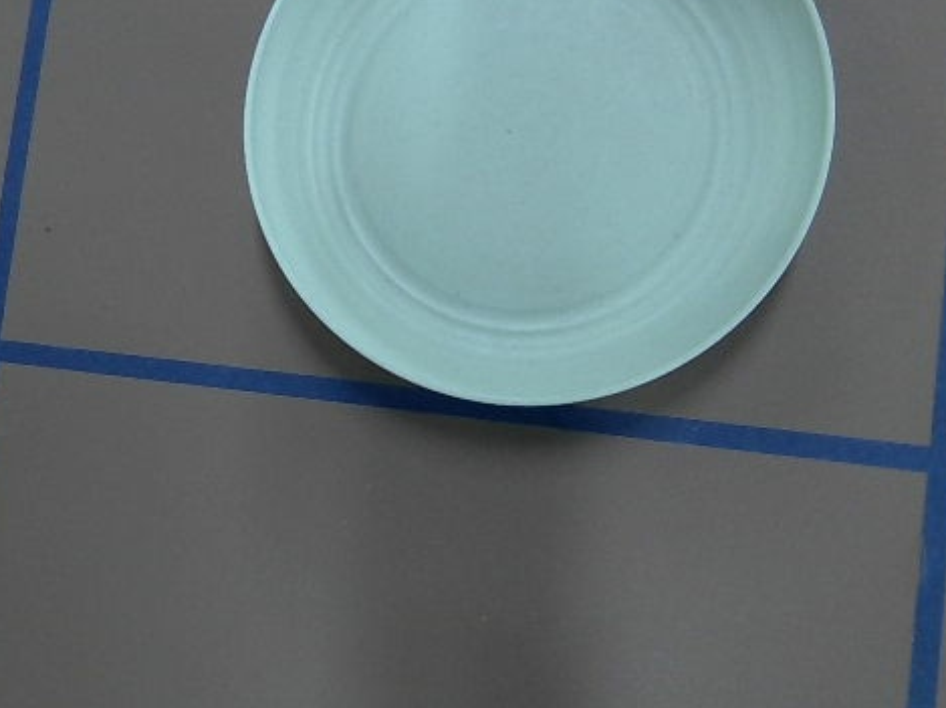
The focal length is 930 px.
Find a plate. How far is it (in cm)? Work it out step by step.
Position in the image: (541, 107)
Edge pixels: (245, 130), (832, 130)
Apparent size = 832 − 245 = 587 px
True size ≈ 23.0 cm
Distance = focal length × true size / apparent size = 930 × 23.0 / 587 = 36.4 cm
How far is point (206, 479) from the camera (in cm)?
40.9
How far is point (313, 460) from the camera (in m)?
0.40
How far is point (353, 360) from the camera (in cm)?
40.2
